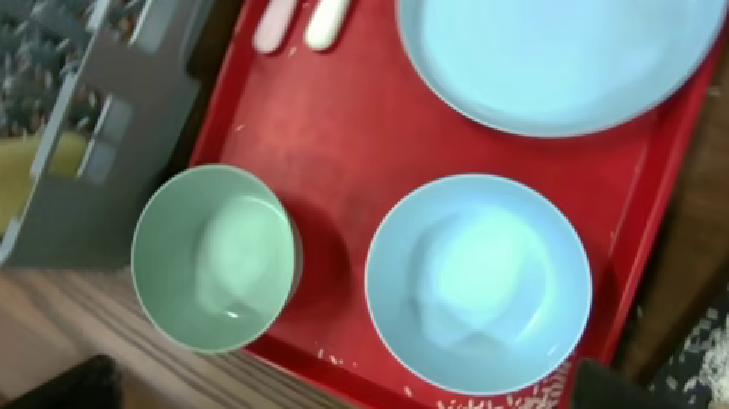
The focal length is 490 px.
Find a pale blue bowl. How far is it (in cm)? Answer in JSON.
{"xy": [477, 269], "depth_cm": 30.6}
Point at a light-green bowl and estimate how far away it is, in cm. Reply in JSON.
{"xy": [216, 252], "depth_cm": 35.9}
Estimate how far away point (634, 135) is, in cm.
28.9
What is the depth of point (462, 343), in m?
0.299
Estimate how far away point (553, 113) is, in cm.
29.9
